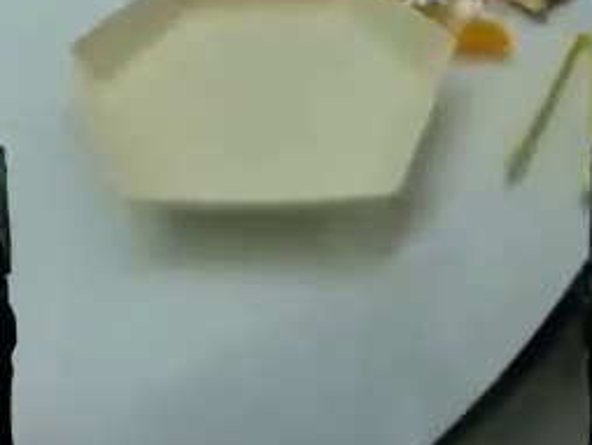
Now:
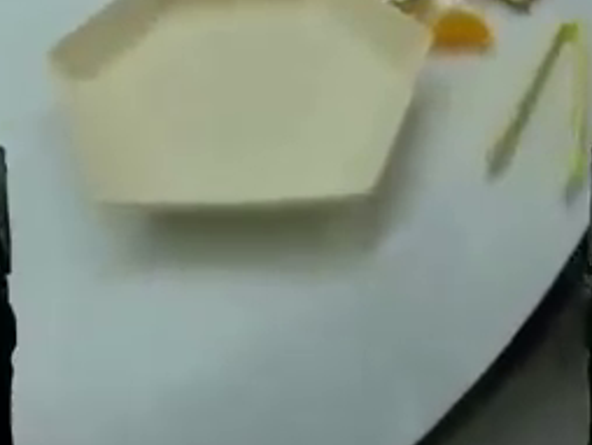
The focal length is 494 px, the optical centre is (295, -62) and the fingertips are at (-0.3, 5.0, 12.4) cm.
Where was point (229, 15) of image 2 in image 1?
[251, 15]
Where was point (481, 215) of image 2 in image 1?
[499, 221]
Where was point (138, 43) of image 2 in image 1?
[157, 41]
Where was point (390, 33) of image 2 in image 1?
[412, 37]
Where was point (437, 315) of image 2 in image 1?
[453, 319]
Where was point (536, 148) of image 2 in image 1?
[553, 156]
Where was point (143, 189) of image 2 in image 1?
[162, 187]
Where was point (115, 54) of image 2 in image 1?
[133, 52]
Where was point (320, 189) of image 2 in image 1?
[341, 191]
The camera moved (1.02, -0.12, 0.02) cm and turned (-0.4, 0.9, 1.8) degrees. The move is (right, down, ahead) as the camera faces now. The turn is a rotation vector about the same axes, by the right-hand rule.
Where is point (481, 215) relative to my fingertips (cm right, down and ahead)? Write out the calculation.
In image 1: (499, 221)
Lens distortion: too large to triangulate
Depth ~ 19.9 cm
Right of the camera ~ 9.0 cm
Down from the camera ~ 13.4 cm
Offset = (right, down, depth) - fingertips = (9.0, 13.4, 19.9) - (-0.3, 5.0, 12.4) = (9.3, 8.4, 7.5) cm
Between the fingers? no
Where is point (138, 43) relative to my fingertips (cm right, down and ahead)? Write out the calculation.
In image 1: (157, 41)
Lens distortion: too large to triangulate
Depth ~ 30.9 cm
Right of the camera ~ -10.4 cm
Down from the camera ~ 6.9 cm
Offset = (right, down, depth) - fingertips = (-10.4, 6.9, 30.9) - (-0.3, 5.0, 12.4) = (-10.1, 1.9, 18.5) cm
Between the fingers? no
